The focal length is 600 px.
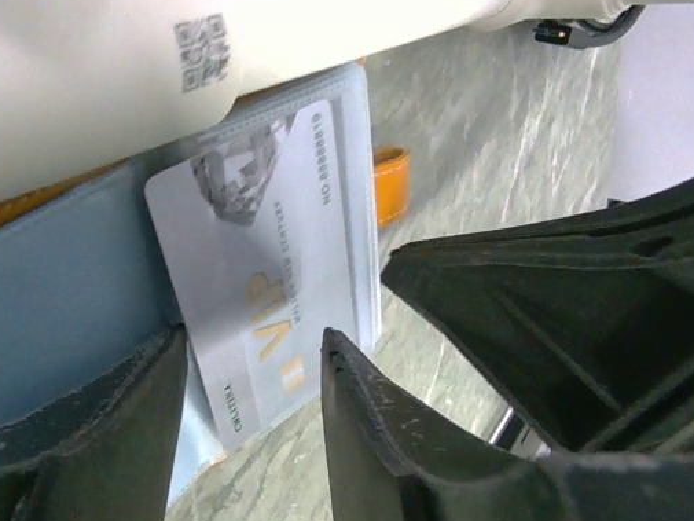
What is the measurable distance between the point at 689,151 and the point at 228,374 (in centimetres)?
44.1

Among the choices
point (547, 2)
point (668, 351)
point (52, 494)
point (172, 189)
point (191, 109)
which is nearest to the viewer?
point (52, 494)

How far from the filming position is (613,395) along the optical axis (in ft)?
0.549

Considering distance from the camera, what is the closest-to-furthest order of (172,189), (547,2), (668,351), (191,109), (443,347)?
(191,109) → (172,189) → (668,351) → (547,2) → (443,347)

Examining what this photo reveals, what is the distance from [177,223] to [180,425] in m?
0.054

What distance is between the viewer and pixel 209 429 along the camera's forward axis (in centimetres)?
15.7

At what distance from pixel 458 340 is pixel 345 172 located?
0.067 metres

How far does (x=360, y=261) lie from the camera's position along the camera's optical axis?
182 millimetres

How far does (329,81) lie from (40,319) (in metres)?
0.087

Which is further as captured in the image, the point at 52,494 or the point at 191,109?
the point at 191,109

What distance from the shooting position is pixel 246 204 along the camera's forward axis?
5.45 inches

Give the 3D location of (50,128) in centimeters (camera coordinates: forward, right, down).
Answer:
(7.9, -4.1, -1.8)

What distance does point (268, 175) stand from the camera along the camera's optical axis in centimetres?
14.1

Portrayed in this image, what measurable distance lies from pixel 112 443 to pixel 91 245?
43mm

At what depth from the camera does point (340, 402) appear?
0.122 m

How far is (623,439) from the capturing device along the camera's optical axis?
16.3 centimetres

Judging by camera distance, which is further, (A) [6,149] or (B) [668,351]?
(B) [668,351]

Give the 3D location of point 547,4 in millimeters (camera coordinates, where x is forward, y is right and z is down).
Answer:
(205, 65, -84)

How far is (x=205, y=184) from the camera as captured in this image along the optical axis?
0.127m

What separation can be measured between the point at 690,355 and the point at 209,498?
0.139 metres

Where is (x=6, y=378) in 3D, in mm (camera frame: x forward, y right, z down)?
(103, -64, 22)

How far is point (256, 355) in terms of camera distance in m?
0.159

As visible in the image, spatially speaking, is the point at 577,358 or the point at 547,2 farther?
the point at 547,2
